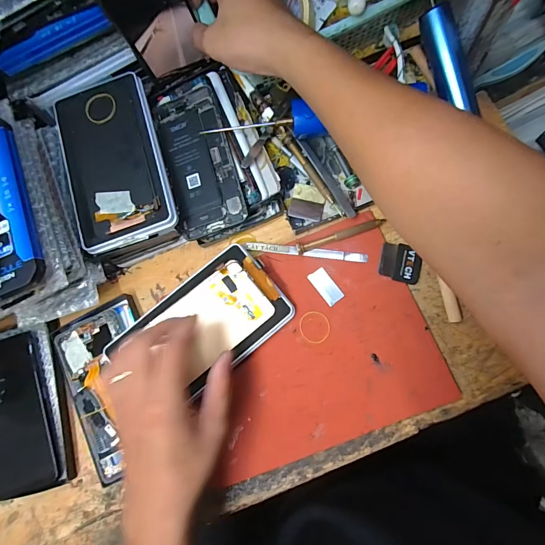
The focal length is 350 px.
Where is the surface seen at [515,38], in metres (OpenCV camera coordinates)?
(0.325, -0.314, 0.472)

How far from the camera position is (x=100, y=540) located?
36.1 centimetres

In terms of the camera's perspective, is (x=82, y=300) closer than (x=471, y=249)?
No

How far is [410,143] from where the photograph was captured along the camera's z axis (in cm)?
22.5

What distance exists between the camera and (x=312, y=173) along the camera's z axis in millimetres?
373

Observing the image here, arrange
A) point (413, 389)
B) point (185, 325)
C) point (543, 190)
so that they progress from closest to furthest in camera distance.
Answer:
point (543, 190)
point (185, 325)
point (413, 389)

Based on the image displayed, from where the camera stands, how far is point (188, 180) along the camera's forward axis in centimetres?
38.0

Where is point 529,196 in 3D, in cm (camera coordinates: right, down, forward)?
(14.0, -4.2, 19.2)

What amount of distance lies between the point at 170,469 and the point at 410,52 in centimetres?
46.0

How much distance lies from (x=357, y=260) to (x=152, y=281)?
0.229 metres

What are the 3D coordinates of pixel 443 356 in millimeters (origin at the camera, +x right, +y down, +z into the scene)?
(166, 82, 344)

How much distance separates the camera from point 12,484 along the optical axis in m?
0.377

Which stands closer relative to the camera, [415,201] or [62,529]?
[415,201]

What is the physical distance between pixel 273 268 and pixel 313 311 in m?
0.062

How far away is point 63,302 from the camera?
0.371 metres

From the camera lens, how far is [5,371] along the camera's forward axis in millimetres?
447

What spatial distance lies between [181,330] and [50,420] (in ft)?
0.675

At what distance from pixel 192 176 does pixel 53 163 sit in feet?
0.479

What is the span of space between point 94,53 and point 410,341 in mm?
440

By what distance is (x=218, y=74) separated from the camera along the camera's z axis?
395mm

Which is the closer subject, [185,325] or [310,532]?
[185,325]

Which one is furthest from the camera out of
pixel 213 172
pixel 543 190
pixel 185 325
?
pixel 213 172

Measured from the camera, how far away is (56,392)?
0.387 meters
